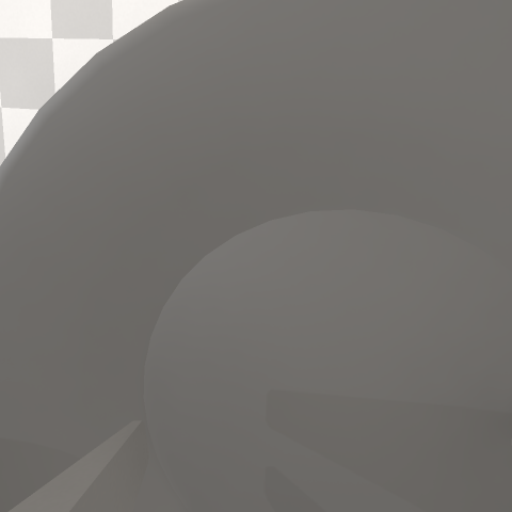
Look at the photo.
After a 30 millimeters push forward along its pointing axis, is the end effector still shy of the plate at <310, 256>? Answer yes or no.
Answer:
no
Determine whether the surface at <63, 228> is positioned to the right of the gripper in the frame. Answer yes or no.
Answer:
no
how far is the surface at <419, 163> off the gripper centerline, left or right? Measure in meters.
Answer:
right: 0.018 meters
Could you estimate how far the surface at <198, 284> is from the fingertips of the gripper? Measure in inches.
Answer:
~2.0 inches
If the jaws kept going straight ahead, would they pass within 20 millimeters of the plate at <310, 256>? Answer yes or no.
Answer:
no
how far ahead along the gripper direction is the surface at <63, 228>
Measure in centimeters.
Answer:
~1.9 centimeters
